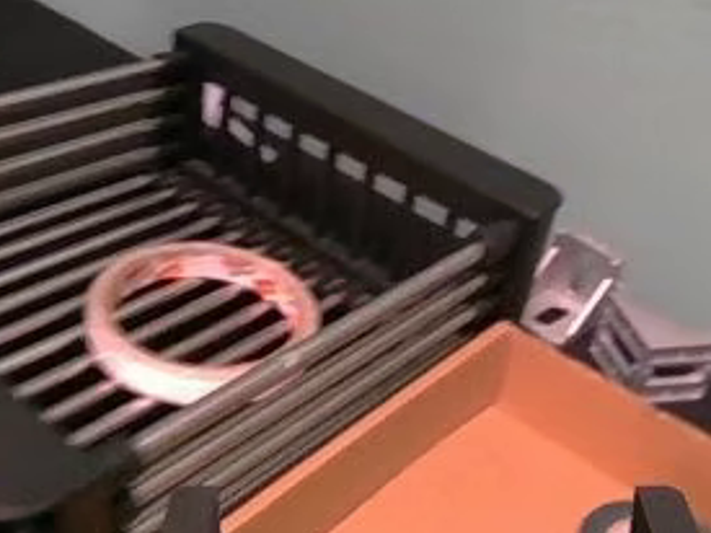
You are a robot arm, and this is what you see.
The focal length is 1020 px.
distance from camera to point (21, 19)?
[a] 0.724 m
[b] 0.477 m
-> a
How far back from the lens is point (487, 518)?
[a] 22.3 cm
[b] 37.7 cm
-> b
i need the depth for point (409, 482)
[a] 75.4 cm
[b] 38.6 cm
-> b
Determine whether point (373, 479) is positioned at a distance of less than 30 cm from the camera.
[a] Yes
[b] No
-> b
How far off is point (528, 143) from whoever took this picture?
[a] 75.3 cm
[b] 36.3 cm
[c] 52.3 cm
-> c
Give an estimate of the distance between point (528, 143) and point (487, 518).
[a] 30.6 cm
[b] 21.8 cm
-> b
